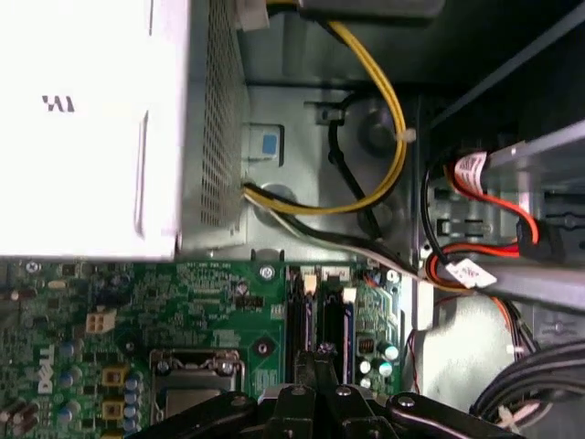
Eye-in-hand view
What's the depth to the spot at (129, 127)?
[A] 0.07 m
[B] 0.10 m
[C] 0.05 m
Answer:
[A] 0.07 m
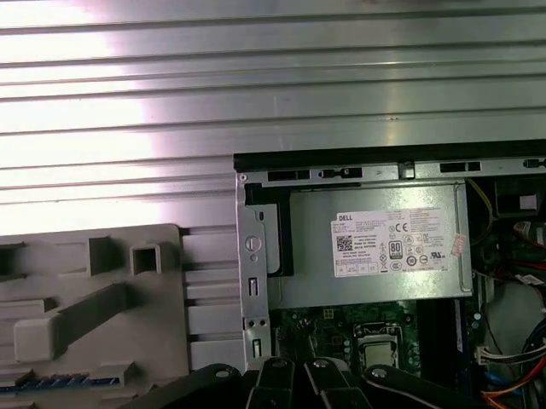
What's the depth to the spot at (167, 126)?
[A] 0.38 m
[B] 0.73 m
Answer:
[A] 0.38 m
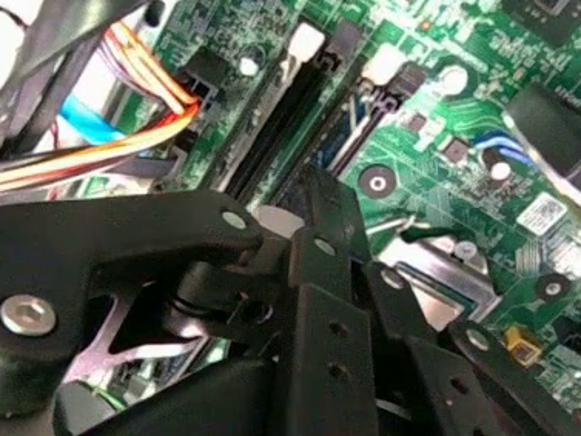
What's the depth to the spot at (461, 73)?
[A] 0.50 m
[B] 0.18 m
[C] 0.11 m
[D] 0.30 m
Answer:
[B] 0.18 m
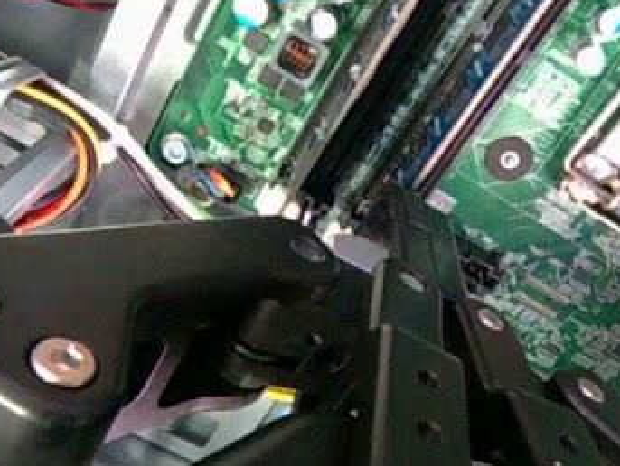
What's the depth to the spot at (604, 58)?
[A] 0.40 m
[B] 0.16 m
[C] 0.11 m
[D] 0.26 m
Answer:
[B] 0.16 m
